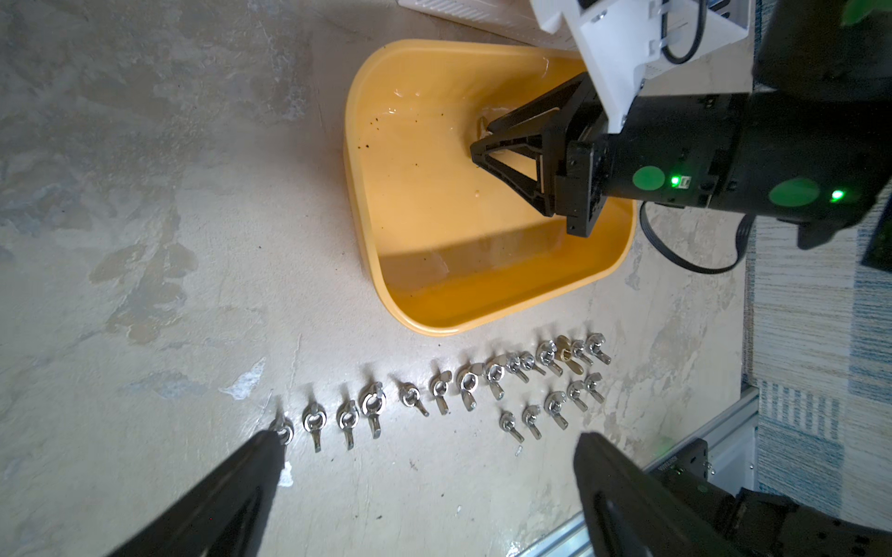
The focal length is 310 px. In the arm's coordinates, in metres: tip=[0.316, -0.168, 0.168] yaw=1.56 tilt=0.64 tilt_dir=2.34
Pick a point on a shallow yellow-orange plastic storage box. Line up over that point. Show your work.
Shallow yellow-orange plastic storage box: at (466, 258)
Going straight down, the gripper lands at: (334, 337)
Gap right in the image ≈ 0.110 m
Gap up in the image ≈ 0.054 m
Image right, in the arm's axes = (cos(yaw), sin(yaw)) = (cos(1.56), sin(1.56)) = (0.011, 1.000)
Image up, in the arm's axes = (-sin(yaw), cos(yaw)) = (-1.000, 0.011)
Move = gap right × image right + gap up × image up = 0.110 × (0.011, 1.000) + 0.054 × (-1.000, 0.011) = (-0.053, 0.111) m
Target = tip + move = (0.316, -0.168) + (-0.053, 0.111) = (0.263, -0.057) m
Distance to move = √((-0.053)² + 0.111²) = 0.123 m
Lined up before moving (within 0.02 m)? 0.123 ≥ 0.02, so no
